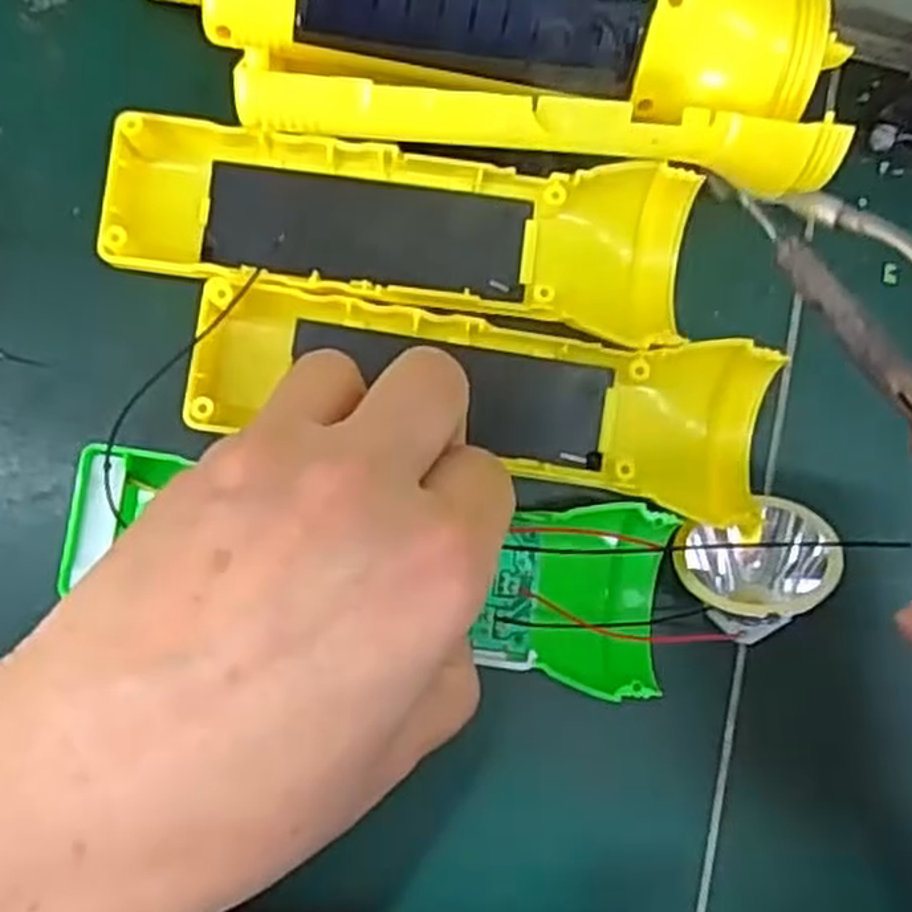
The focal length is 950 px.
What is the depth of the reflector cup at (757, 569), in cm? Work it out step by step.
Edges: (696, 598), (827, 522)
Physical size ≈ 4.3 cm
Size in pixels = √((827 − 696)² + (598 − 522)²) = 151 px
Depth = focal length × physical size / size in pixels = 950 × 4.3 / 151 = 27.1 cm
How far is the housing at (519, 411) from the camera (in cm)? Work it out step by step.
Edges: (198, 343), (751, 438)
Physical size ≈ 16.2 cm
Size in pixels = √((751 − 198)² + (438 − 343)²) = 561 px
Depth = focal length × physical size / size in pixels = 950 × 16.2 / 561 = 27.4 cm
